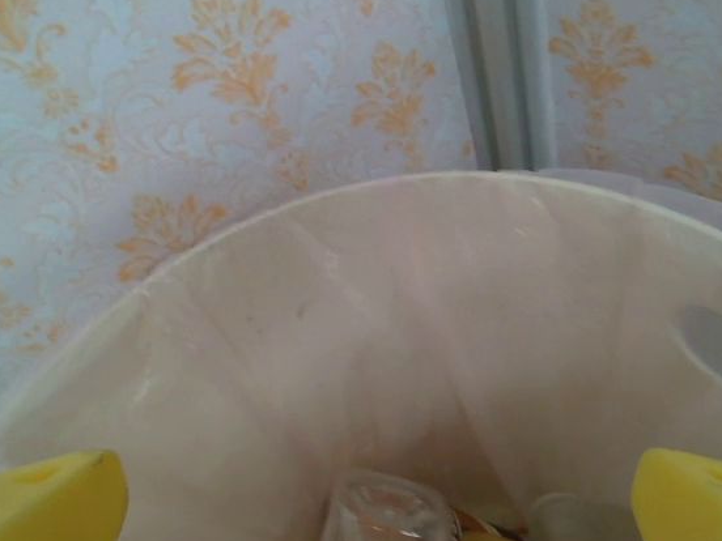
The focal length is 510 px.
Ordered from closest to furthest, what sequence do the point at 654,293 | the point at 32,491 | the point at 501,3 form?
the point at 32,491
the point at 654,293
the point at 501,3

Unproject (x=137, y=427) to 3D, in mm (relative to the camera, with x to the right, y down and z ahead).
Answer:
(-94, 66, 216)

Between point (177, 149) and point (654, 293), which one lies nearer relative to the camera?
point (654, 293)

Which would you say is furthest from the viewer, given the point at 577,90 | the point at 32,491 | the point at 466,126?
the point at 466,126

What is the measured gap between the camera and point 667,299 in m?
0.16

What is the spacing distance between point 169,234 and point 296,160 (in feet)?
0.24

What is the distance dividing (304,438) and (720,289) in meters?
0.21

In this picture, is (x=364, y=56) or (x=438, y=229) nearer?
(x=438, y=229)

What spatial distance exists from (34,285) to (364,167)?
0.566 ft

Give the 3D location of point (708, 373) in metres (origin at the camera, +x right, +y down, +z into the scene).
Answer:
(0.110, 0.032, 0.156)

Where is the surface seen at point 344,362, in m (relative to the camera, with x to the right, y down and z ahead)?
(-0.008, 0.047, 0.262)

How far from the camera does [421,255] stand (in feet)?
0.73

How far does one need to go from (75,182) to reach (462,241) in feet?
0.53

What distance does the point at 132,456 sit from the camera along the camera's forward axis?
0.21m

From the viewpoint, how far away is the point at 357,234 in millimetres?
221

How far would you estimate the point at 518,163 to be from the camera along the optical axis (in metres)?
0.32

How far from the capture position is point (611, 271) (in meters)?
0.17

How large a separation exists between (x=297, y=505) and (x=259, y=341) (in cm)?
10.9

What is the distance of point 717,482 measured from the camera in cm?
7.4

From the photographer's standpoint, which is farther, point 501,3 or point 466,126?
point 466,126

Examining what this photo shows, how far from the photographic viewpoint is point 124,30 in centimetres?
20.1

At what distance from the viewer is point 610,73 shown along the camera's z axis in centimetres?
26.0

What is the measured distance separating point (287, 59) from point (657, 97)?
0.18 m
